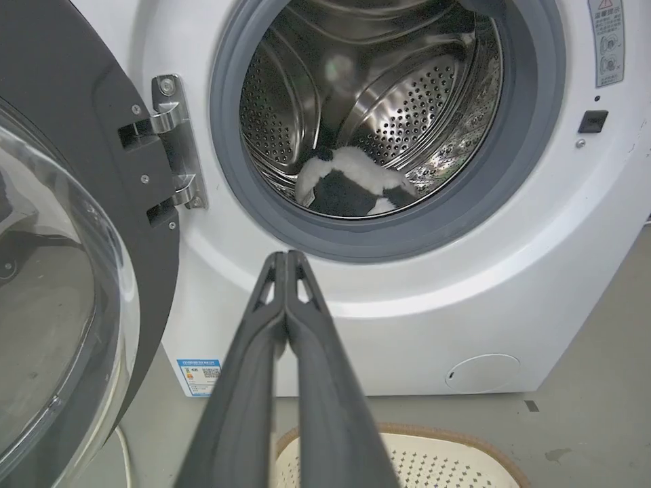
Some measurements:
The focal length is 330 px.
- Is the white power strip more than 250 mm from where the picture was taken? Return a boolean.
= white power strip not found
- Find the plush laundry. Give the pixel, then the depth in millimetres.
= (352, 186), 540 mm
